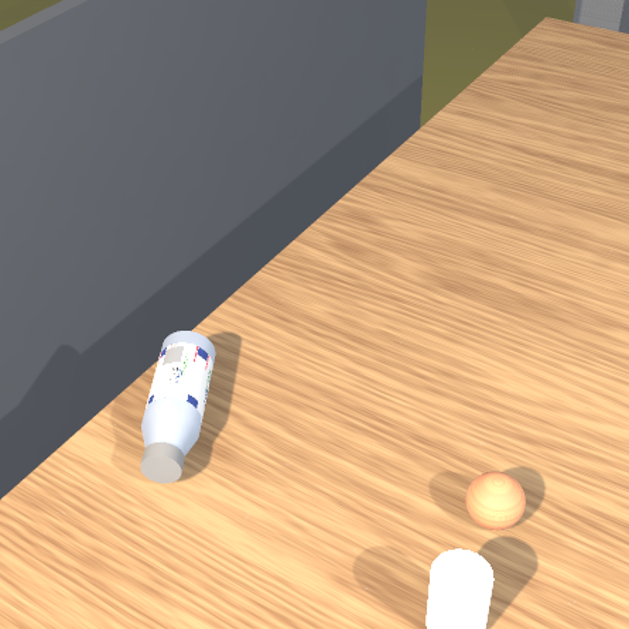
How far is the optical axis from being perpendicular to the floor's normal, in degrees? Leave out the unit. 40
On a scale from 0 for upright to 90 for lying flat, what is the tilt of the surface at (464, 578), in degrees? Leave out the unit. 90
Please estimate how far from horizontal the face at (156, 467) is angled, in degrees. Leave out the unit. 90
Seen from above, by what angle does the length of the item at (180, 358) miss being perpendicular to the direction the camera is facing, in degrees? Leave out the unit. 87
